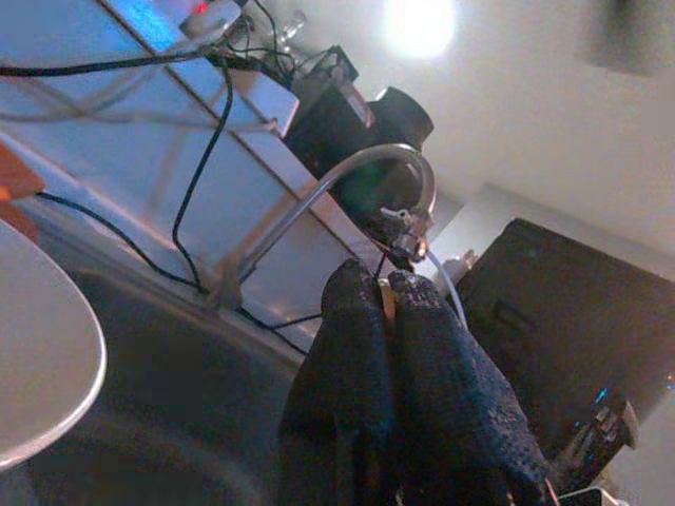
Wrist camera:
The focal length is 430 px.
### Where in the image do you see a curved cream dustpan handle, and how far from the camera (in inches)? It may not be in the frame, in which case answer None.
None

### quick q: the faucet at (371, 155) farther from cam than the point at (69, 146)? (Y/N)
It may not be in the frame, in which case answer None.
Y

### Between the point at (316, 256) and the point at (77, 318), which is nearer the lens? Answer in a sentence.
Between the point at (77, 318) and the point at (316, 256), the lens is nearest to the point at (77, 318).

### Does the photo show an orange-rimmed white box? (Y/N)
N

